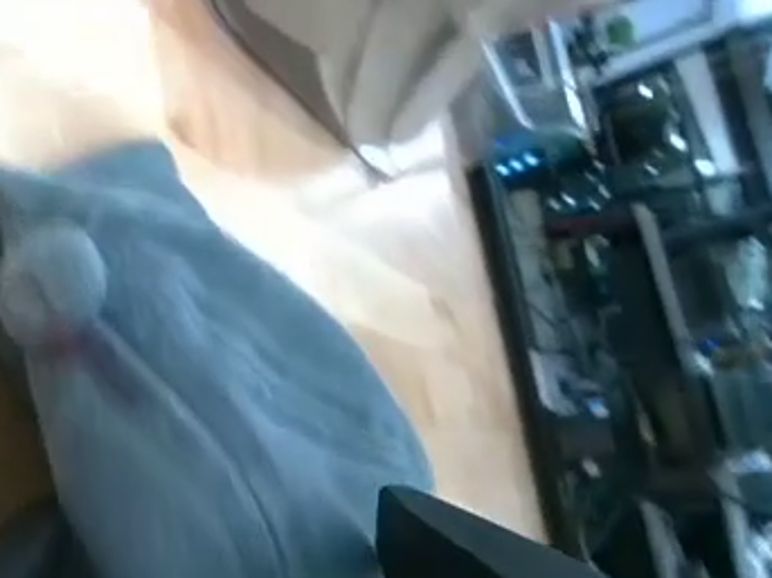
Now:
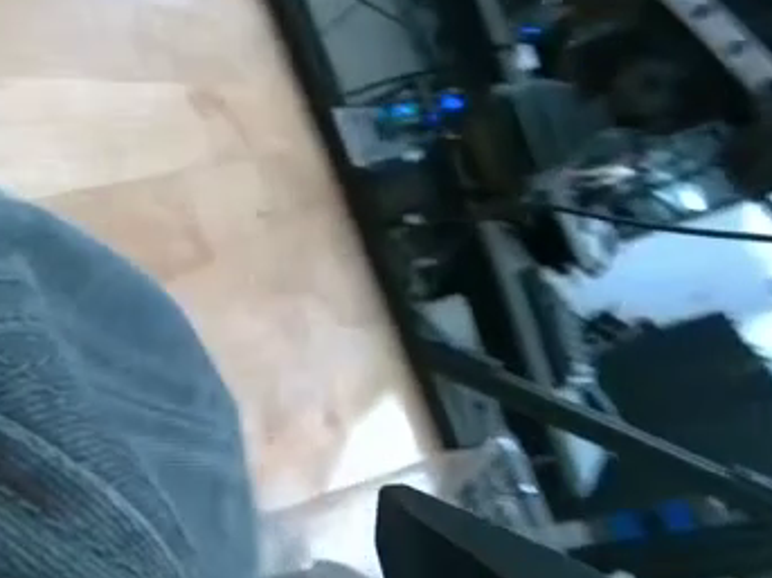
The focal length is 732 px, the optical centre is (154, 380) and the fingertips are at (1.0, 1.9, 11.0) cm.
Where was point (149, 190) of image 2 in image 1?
[401, 349]
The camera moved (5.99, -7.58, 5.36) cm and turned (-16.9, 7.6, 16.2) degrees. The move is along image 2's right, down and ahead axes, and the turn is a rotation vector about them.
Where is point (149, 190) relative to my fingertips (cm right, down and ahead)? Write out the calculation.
In image 1: (401, 349)
Lens distortion: small
Corrected for the turn = (401, 349) rotated by (16.9, -7.6, -16.2) degrees = (261, 73)
Parallax in y = 73 - 190 = -117 px
Pixels from centre = 73 - 380 = -307 px
Depth = (focal length * move down - pixels from centre * move ahead) / parallax = (732 * (-7.58) - (-307) * 5.36) / (-117) = (-5548.56 - (-1645.52)) / (-117) = -3903.04 / (-117) = 33.4 cm
Right of the camera = (x - centre x) * depth / focal length = (149 - 154) * 33.4 / 732 = -0.2 cm
Down from the camera = (y - centre y) * depth / focal length = (190 - 380) * 33.4 / 732 = -8.7 cm
Offset = (right, down, depth) - fingertips = (-0.2, -8.7, 33.4) - (1.0, 1.9, 11.0) = (-1.2, -10.6, 22.4) cm
Would the fingertips close on that exact spot? no
